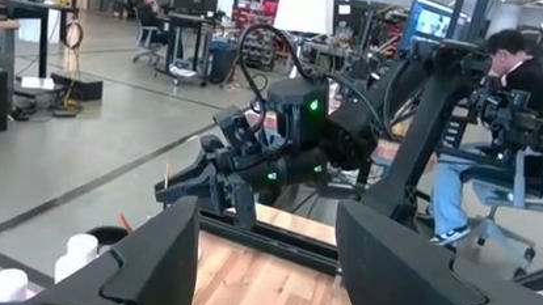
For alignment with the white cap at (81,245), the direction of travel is left.
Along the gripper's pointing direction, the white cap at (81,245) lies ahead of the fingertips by 0.264 m.
